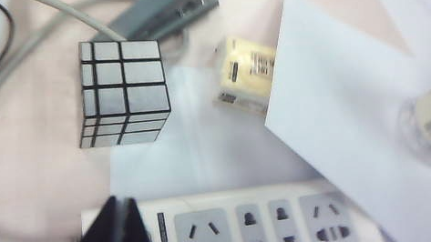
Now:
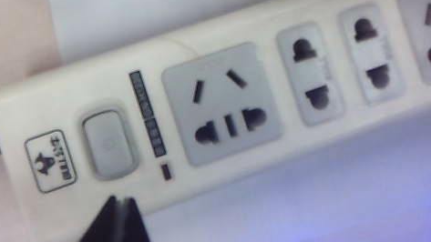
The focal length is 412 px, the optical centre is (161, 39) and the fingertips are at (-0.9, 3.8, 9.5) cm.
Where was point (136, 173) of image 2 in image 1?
out of view
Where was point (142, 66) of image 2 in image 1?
[164, 211]
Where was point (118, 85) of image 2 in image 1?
[150, 219]
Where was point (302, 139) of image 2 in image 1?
out of view
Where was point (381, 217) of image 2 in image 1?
out of view
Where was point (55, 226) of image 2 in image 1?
out of view
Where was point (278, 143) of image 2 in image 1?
out of view
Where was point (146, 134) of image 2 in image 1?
out of view
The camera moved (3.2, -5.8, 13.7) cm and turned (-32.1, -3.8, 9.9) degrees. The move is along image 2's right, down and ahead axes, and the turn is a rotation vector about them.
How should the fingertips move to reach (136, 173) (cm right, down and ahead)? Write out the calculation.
Same point in image 1: out of view, so can't triangulate
Depth ~ 13.6 cm
Right of the camera = (x - centre x) * depth / focal length = (136 - 161) * 13.6 / 412 = -0.8 cm
Down from the camera = (y - centre y) * depth / focal length = (173 - 39) * 13.6 / 412 = 4.4 cm
From the fingertips = (right, down, depth) - fingertips = (-0.8, 4.4, 13.6) - (-0.9, 3.8, 9.5) = (0.1, 0.6, 4.1) cm
Between the fingers? no
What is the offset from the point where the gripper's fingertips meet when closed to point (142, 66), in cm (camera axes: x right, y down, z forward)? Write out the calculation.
Same point in image 1: (164, 211)
Lens distortion: small
Corrected for the turn = (164, 211) rotated by (32.1, 3.8, -9.9) degrees = (199, -34)
Parallax in y = -34 - 66 = -100 px
Pixels from centre = -34 - 39 = -73 px
Depth = (focal length * move down - pixels from centre * move ahead) / parallax = (412 * (-5.8) - (-73) * 13.7) / (-100) = (-2389.6 - (-1000.1)) / (-100) = -1389.5 / (-100) = 13.9 cm
Right of the camera = (x - centre x) * depth / focal length = (142 - 161) * 13.9 / 412 = -0.6 cm
Down from the camera = (y - centre y) * depth / focal length = (66 - 39) * 13.9 / 412 = 0.9 cm
From the fingertips = (right, down, depth) - fingertips = (-0.6, 0.9, 13.9) - (-0.9, 3.8, 9.5) = (0.3, -2.9, 4.4) cm
Between the fingers? no
